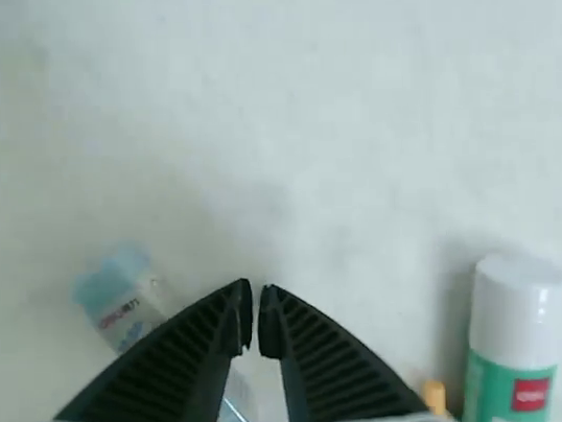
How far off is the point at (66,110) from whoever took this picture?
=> approx. 11 cm
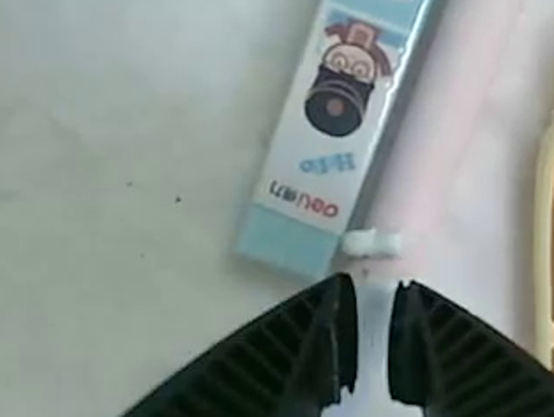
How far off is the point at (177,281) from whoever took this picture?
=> approx. 15 cm
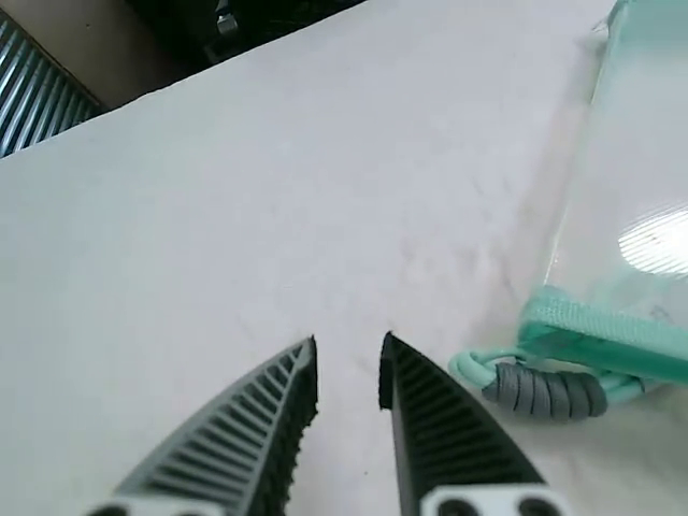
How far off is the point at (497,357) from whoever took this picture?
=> approx. 18 cm
